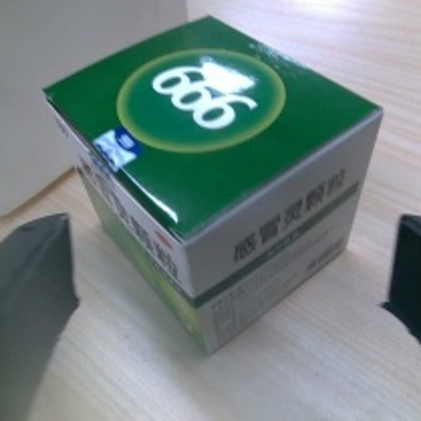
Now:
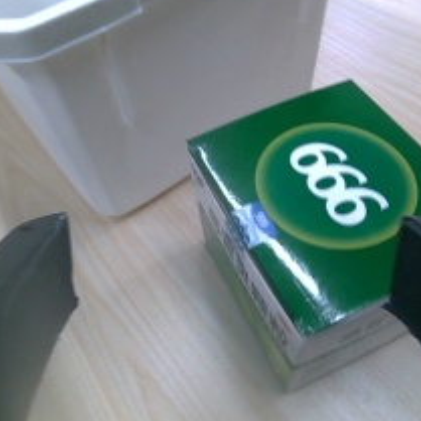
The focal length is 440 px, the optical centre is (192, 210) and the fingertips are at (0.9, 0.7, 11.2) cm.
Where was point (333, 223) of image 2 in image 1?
[201, 130]
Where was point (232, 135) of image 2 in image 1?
[90, 77]
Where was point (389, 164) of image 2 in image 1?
[254, 72]
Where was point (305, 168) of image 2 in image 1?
[168, 89]
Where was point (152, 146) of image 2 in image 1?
[21, 125]
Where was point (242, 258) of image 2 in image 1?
[113, 189]
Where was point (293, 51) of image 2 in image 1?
[158, 15]
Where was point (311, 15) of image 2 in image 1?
out of view
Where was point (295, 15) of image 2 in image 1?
out of view
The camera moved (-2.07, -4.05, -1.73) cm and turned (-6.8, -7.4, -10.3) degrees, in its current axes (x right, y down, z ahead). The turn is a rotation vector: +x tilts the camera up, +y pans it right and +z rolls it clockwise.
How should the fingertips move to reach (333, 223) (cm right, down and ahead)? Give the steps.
Match in image 1: (201, 130)
Lens distortion: small
Corrected for the turn = (201, 130) rotated by (6.8, 7.4, 10.3) degrees = (279, 82)
Shift in y = 82 - 223 = -141 px
Pixels from centre = 82 - 210 = -128 px
Depth = (focal length * move down - pixels from centre * move ahead) / shift = (440 * (-4.05) - (-128) * (-1.73)) / (-141) = (-1782 - 221.44) / (-141) = -2003.44 / (-141) = 14.2 cm
Right of the camera = (x - centre x) * depth / focal length = (333 - 192) * 14.2 / 440 = 4.6 cm
Down from the camera = (y - centre y) * depth / focal length = (223 - 210) * 14.2 / 440 = 0.4 cm
Offset = (right, down, depth) - fingertips = (4.6, 0.4, 14.2) - (0.9, 0.7, 11.2) = (3.7, -0.3, 3.0) cm
Between the fingers? no
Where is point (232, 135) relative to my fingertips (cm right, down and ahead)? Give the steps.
Match in image 1: (90, 77)
Lens distortion: small
Corrected for the turn = (90, 77) rotated by (6.8, 7.4, 10.3) degrees = (176, 9)
Shift in y = 9 - 135 = -126 px
Pixels from centre = 9 - 210 = -201 px
Depth = (focal length * move down - pixels from centre * move ahead) / shift = (440 * (-4.05) - (-201) * (-1.73)) / (-126) = (-1782 - 347.73) / (-126) = -2129.73 / (-126) = 16.9 cm
Right of the camera = (x - centre x) * depth / focal length = (232 - 192) * 16.9 / 440 = 1.5 cm
Down from the camera = (y - centre y) * depth / focal length = (135 - 210) * 16.9 / 440 = -2.9 cm
Offset = (right, down, depth) - fingertips = (1.5, -2.9, 16.9) - (0.9, 0.7, 11.2) = (0.6, -3.6, 5.7) cm
Between the fingers? no
